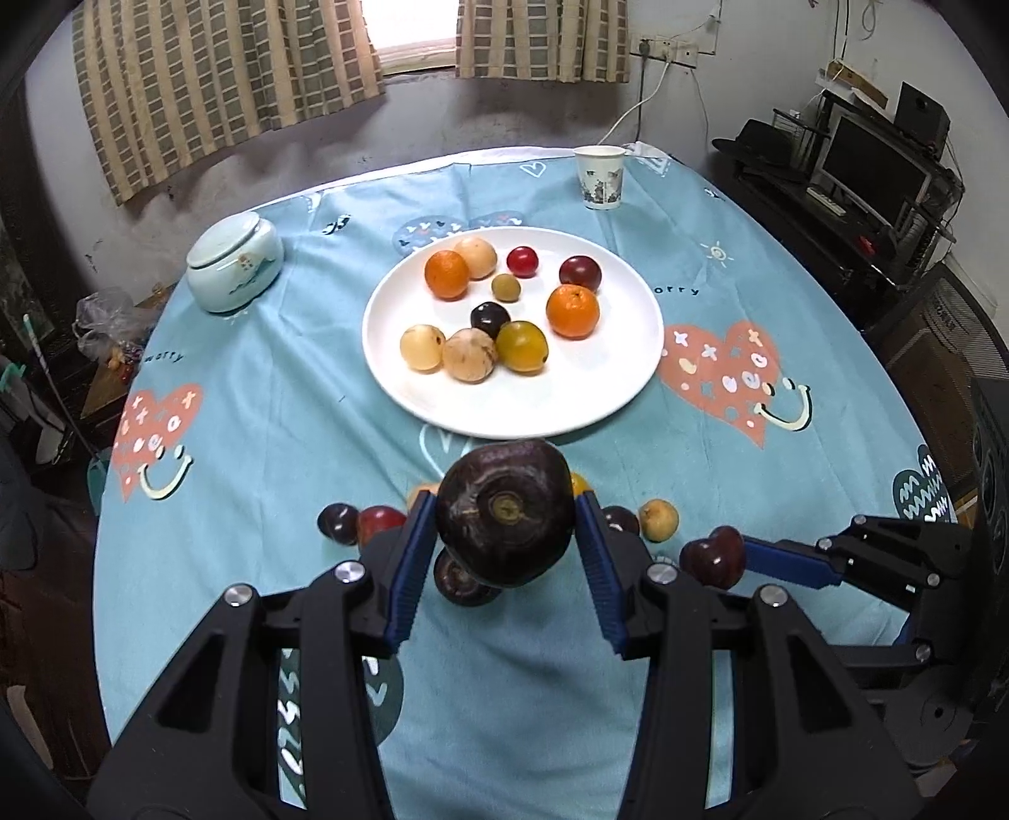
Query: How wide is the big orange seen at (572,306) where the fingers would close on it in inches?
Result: about 1.7 inches
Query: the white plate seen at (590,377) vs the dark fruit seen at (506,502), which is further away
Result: the white plate
